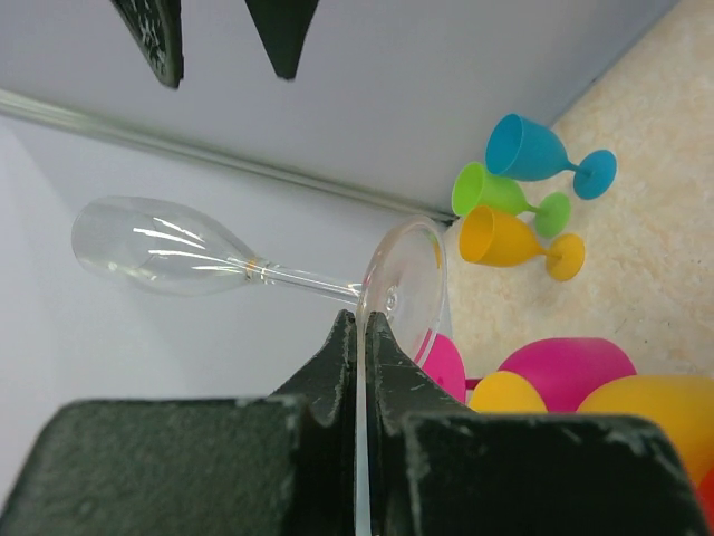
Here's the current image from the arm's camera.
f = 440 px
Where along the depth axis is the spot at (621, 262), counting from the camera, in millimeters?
574 millimeters
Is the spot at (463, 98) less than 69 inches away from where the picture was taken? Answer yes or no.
Yes
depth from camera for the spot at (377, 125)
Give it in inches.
32.4 inches
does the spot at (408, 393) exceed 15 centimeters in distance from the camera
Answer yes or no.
No
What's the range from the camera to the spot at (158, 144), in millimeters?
841 millimeters
